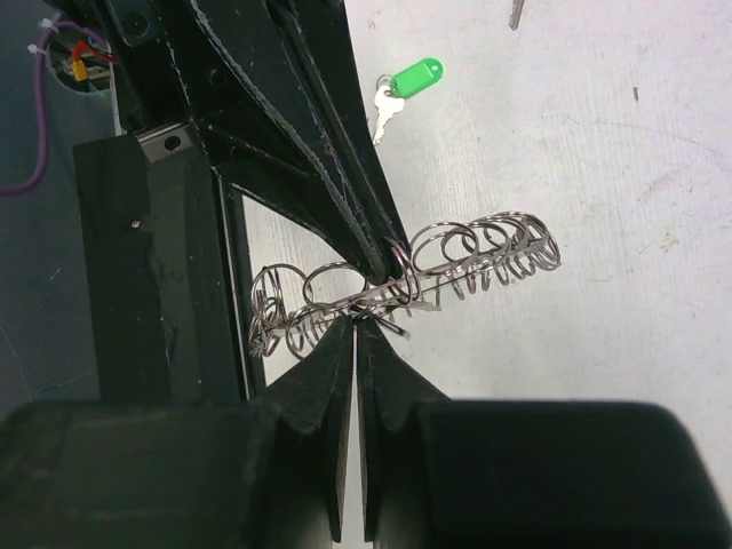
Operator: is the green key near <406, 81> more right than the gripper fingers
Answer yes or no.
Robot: Yes.
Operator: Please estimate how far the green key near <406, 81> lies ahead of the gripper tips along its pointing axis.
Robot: 0.293 m or so.
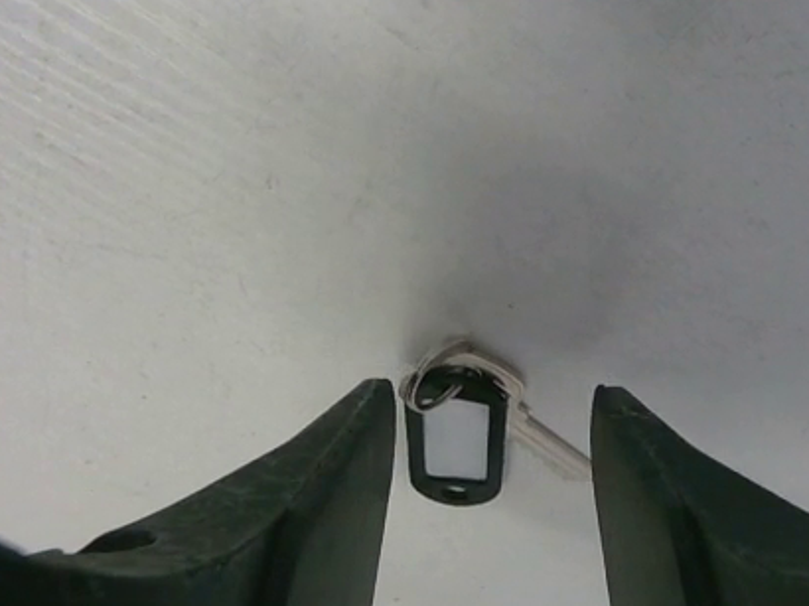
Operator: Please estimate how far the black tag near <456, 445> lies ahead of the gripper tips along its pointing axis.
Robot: 0.007 m or so.
